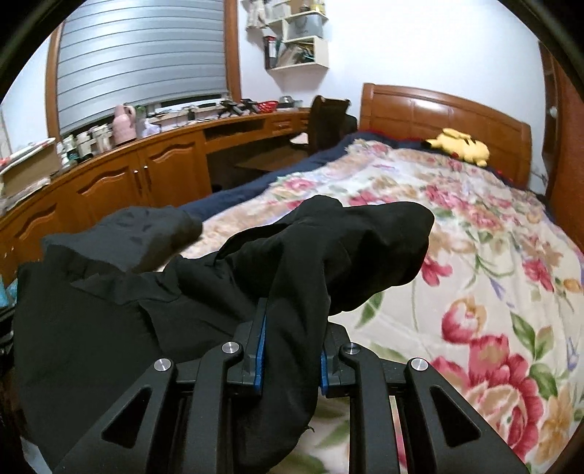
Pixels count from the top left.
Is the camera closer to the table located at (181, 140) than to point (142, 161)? Nope.
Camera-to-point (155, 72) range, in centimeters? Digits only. 108.6
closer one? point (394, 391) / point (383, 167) point (394, 391)
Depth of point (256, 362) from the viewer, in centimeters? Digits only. 7.1
